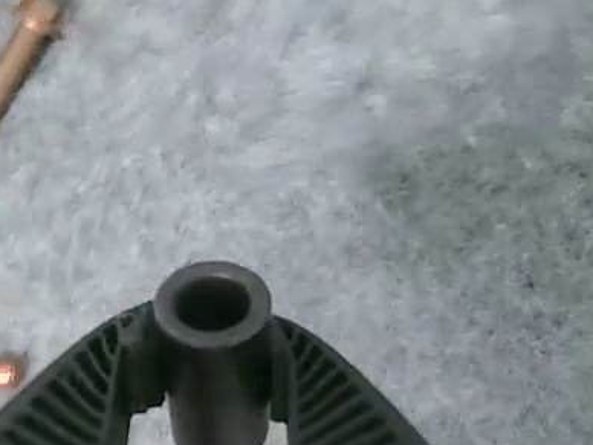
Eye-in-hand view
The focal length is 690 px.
Prompt: What distance separates the point at column 66, row 14 from the point at column 283, row 106?
(A) 39 millimeters
(B) 89 millimeters
(C) 59 millimeters
Response: B

Prompt: Is it the point at column 321, row 354 or the point at column 289, row 71 that's closer to the camera?
(A) the point at column 289, row 71
(B) the point at column 321, row 354
Response: B

Prompt: What's the distance to the point at column 283, row 106 from the camera position?
(A) 329 millimeters
(B) 234 millimeters
(C) 464 millimeters
(D) 654 millimeters
Response: B

Prompt: How far into the scene is the point at column 416, row 84, counting from the camera?
(A) 467 millimeters
(B) 230 millimeters
Response: B

Prompt: Estimate the real-world distance between the point at column 405, row 98 and the point at column 321, row 354.
(A) 65 millimeters
(B) 133 millimeters
(C) 32 millimeters
Response: B

